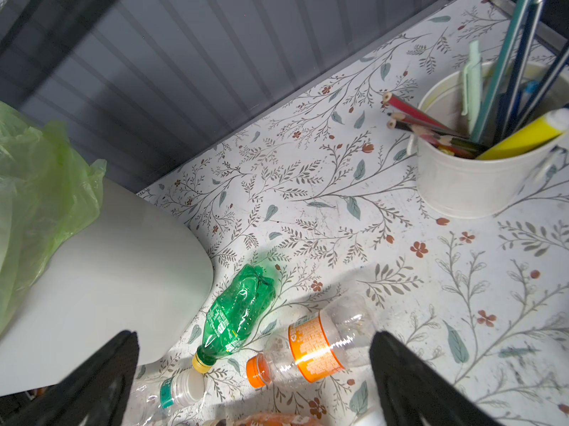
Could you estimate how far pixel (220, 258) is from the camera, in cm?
41.2 cm
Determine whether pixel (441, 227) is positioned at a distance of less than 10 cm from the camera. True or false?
false
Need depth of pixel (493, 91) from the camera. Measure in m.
0.223 m
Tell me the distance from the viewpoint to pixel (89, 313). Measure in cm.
22.6 cm
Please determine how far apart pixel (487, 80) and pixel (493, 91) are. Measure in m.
0.015 m
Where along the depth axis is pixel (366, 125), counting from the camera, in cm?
38.4 cm
